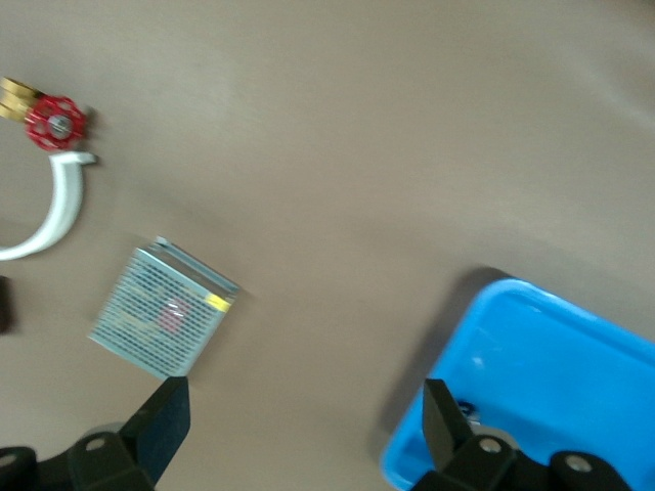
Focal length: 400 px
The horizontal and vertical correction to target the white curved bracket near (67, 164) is 9.5 inches left and 4.9 inches up.
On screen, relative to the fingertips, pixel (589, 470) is lower.
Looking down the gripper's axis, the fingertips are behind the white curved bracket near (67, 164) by 8.7 inches.
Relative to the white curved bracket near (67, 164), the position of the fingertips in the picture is lower.
